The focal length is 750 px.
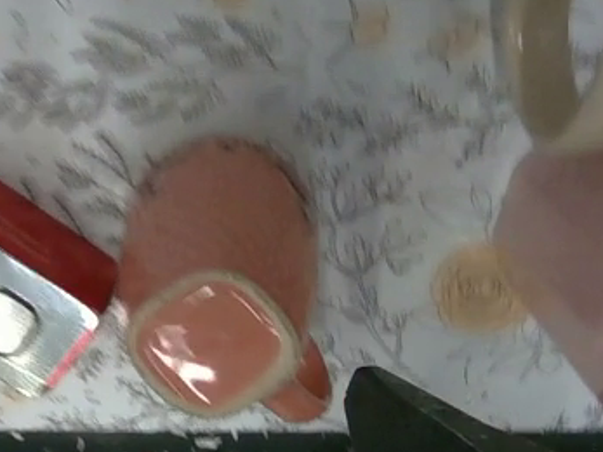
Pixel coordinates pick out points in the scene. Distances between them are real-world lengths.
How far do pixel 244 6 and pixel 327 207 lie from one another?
0.250 feet

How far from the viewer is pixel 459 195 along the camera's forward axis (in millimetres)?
282

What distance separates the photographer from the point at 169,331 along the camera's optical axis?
18.5cm

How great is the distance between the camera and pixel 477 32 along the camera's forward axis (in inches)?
10.33

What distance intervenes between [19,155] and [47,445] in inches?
5.28

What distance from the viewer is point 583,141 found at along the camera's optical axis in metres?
0.21

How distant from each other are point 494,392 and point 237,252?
0.16m

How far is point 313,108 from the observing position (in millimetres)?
268

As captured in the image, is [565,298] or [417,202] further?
[417,202]

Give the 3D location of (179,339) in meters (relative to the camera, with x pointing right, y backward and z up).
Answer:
(-0.030, -0.186, -0.028)

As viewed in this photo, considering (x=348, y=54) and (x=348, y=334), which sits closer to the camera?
(x=348, y=54)

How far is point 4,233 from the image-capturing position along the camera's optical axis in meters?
0.24

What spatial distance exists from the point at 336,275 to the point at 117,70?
0.11 metres

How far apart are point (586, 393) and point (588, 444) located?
2.5 centimetres

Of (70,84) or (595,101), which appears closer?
(595,101)

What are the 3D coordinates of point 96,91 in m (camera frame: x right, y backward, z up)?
(-0.072, -0.260, 0.048)

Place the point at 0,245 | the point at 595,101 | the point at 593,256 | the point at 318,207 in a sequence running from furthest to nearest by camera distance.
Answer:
the point at 318,207, the point at 0,245, the point at 593,256, the point at 595,101

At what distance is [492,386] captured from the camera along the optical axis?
313mm

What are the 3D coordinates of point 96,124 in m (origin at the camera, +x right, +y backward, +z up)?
(-0.073, -0.264, 0.037)

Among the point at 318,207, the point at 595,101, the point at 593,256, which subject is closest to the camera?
the point at 595,101

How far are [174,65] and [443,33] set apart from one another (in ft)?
0.29

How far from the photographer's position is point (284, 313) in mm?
191

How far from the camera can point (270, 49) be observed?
0.850 ft
